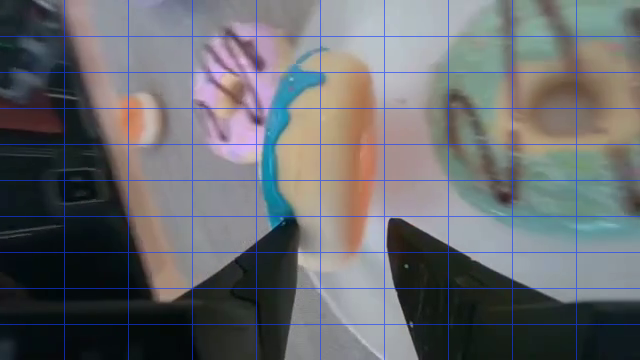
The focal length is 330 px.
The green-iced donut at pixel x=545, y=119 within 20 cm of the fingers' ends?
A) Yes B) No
A)
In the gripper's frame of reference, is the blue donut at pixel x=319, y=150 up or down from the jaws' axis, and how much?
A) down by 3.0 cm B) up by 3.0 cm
B)
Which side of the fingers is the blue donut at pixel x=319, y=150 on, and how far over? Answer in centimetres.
left by 1.0 cm
